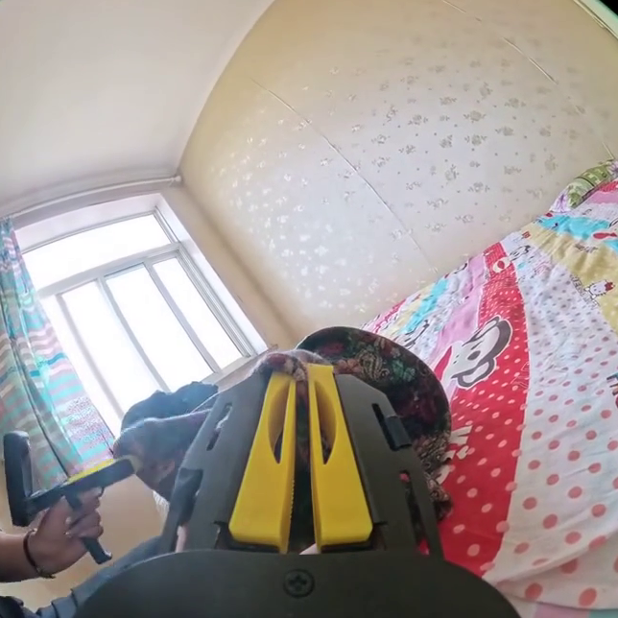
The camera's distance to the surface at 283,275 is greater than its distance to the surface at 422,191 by 0.9 m.
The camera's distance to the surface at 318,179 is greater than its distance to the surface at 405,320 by 0.8 m.
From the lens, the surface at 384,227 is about 1.8 m away.
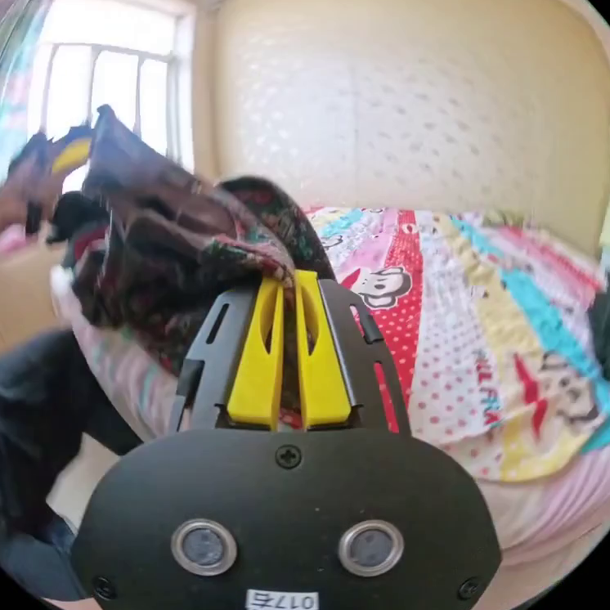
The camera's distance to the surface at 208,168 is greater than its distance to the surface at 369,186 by 0.3 m.
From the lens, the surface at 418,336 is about 0.4 m away.
